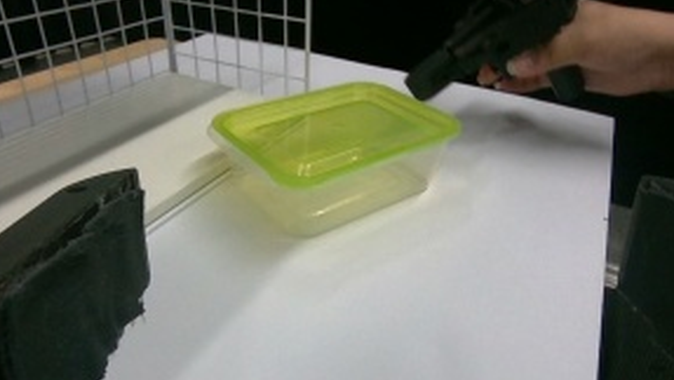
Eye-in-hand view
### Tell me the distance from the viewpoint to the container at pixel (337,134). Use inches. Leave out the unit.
15.1

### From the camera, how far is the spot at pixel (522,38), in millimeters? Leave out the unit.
369

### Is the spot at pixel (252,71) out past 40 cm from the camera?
Yes

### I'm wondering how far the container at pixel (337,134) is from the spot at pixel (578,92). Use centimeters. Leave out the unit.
21.3

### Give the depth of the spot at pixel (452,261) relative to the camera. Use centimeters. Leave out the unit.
30.6

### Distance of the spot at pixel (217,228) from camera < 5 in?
No

